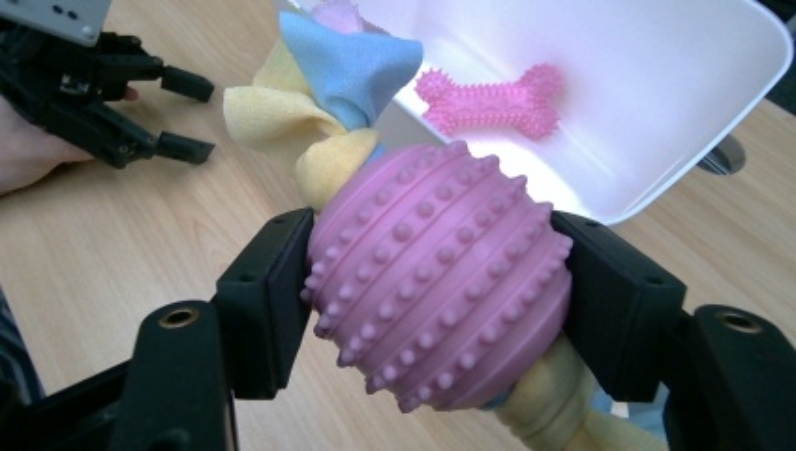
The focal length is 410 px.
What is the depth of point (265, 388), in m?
0.073
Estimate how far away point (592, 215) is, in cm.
31.1
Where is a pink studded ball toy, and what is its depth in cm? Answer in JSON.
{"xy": [440, 279], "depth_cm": 7.4}
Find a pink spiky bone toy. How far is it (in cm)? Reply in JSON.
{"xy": [513, 104], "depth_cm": 31.9}
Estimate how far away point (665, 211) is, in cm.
32.4
